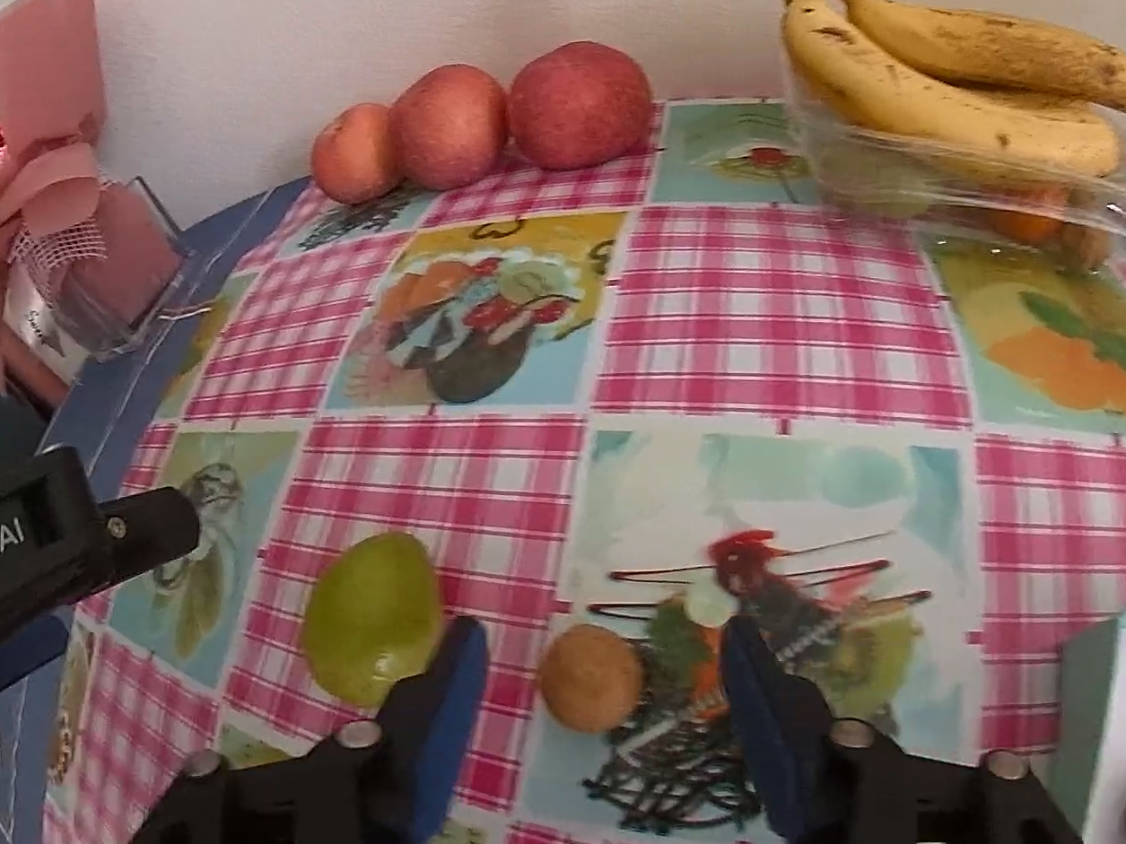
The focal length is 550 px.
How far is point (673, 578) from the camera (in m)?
0.149
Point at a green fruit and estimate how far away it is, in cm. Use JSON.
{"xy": [374, 610], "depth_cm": 13.2}
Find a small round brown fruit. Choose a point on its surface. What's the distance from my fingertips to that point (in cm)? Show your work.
Where the fingertips would meet: at (603, 640), depth: about 12.9 cm
Small round brown fruit: at (589, 679), depth: about 12.3 cm
Ahead = object depth - fingertip depth = 12.3 - 12.9 = -0.6 cm
Right of the fingertips: about -0.3 cm
Down from the fingertips: about 0.8 cm
Total distance = sqrt(ahead^2 + right^2 + down^2) = sqrt((-0.6)^2 + (-0.3)^2 + 0.8^2) = 1.0 cm
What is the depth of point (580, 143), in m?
0.241
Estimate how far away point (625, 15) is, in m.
0.243
